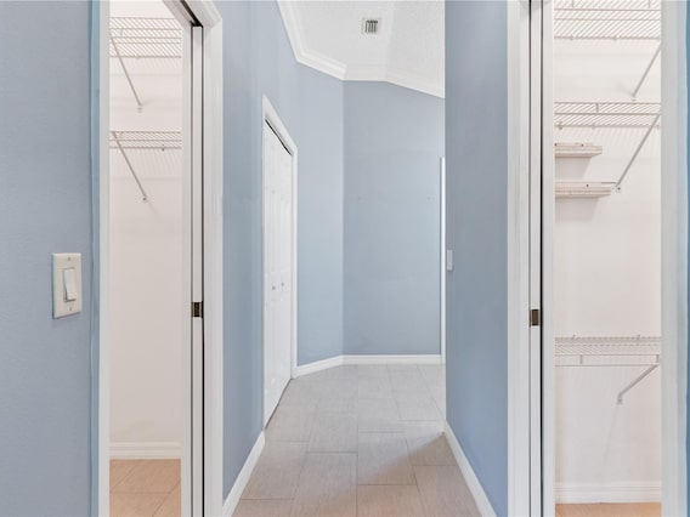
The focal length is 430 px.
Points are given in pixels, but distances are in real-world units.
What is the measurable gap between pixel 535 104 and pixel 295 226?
2.77m

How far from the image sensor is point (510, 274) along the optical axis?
1592mm

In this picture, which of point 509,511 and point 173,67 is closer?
point 509,511

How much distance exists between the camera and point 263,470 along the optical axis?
7.68ft

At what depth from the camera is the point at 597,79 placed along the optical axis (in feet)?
6.51

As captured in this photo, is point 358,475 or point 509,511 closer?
point 509,511

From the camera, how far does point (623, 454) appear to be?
1.98 m

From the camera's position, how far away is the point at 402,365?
4.56 metres

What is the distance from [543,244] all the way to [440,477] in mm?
1380

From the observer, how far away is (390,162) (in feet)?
15.4

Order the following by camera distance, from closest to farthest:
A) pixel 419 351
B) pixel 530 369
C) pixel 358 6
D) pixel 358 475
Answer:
1. pixel 530 369
2. pixel 358 475
3. pixel 358 6
4. pixel 419 351

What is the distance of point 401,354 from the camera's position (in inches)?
184

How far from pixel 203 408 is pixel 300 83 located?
3358 mm

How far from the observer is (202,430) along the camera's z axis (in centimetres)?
175

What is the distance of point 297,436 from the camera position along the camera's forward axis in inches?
109

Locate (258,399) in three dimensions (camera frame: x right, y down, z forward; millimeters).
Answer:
(-502, 821, 2517)

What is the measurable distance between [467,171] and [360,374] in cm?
262

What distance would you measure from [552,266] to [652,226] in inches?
31.3

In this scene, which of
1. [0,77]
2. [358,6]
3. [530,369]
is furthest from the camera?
[358,6]

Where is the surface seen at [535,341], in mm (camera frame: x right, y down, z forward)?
(700, 306, 1563)

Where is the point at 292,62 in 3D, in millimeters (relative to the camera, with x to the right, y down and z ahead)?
(-464, -1735, 3823)

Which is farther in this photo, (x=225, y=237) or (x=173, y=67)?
(x=173, y=67)

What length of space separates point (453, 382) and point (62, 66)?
7.68 ft
